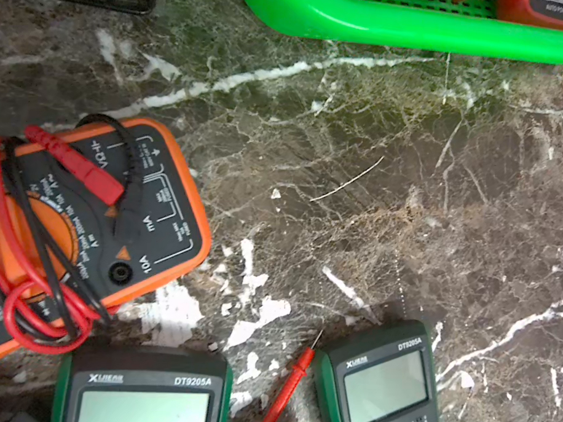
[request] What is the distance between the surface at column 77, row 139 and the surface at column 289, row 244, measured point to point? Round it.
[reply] about 13 centimeters
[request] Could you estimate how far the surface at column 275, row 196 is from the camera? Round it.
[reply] about 27 centimeters
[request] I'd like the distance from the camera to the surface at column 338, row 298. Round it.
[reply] about 29 centimeters
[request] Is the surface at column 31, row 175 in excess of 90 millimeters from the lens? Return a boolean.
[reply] true
